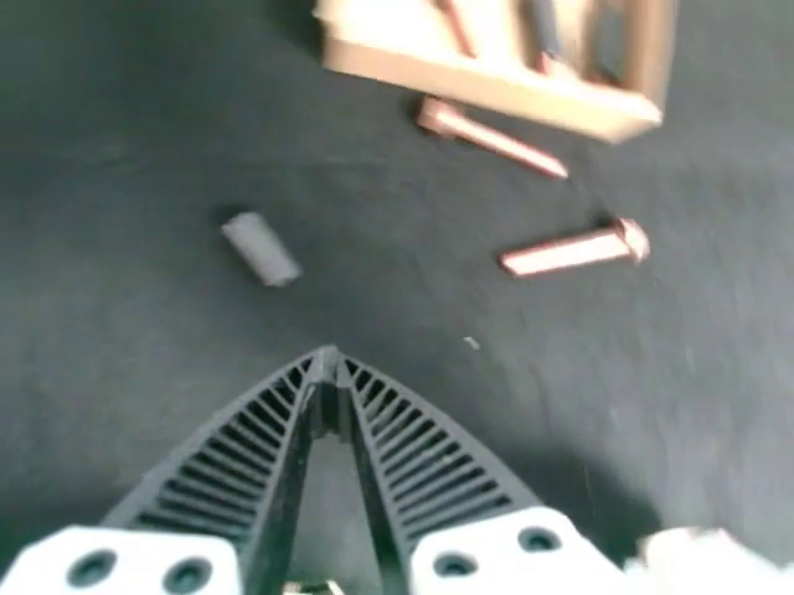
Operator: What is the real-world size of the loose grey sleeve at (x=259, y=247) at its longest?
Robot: My estimate is 4 centimeters.
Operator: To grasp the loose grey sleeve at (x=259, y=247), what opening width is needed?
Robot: 2 centimeters wide.
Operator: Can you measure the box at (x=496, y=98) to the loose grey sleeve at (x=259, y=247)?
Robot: roughly 14 centimeters
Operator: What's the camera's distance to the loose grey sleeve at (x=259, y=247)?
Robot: 27 centimeters from the camera.
